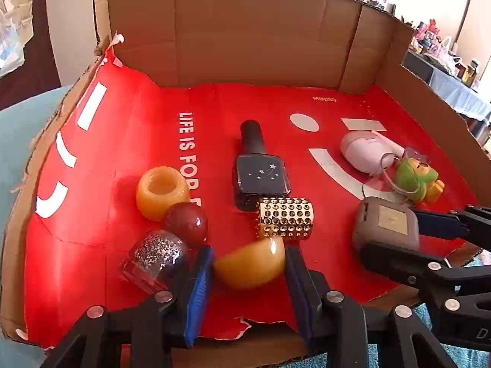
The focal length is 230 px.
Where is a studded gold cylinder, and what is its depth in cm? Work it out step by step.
Position in the image: (288, 218)
Endpoints: (257, 218), (313, 219)
Size in pixels = sqrt((313 - 257)^2 + (219 - 218)^2) = 56 px
Actual size: about 3.2 cm
Distance from the camera = focal length * actual size / size in pixels = 230 * 3.2 / 56 = 13.1 cm
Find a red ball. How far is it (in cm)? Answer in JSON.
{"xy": [185, 220], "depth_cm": 11.9}
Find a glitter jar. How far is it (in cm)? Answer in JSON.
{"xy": [155, 257], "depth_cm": 10.0}
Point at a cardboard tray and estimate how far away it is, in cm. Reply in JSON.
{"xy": [191, 29], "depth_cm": 19.3}
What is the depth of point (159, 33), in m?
0.187
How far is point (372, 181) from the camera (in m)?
0.182
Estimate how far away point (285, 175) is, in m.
0.149
